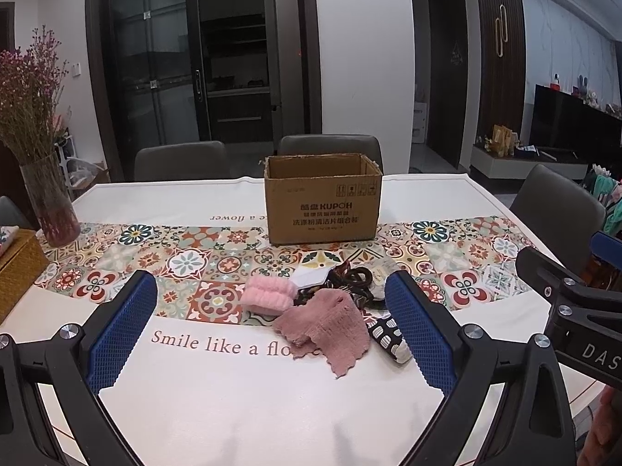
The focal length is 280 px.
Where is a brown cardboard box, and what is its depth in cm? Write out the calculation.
Position in the image: (325, 198)
Opposite edges: (266, 201), (380, 196)
Size in the image = sqrt((380 - 266)**2 + (201 - 196)**2) = 114 px
True size ~ 22.7 cm
Depth = focal length * true size / size in the image = 280 * 22.7 / 114 = 55.8 cm
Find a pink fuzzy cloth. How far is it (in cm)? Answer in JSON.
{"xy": [267, 296], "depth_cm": 40.1}
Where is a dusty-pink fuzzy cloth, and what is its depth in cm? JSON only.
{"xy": [328, 322], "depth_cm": 34.7}
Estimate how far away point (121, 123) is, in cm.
185.2
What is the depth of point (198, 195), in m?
0.85
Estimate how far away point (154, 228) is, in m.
0.69
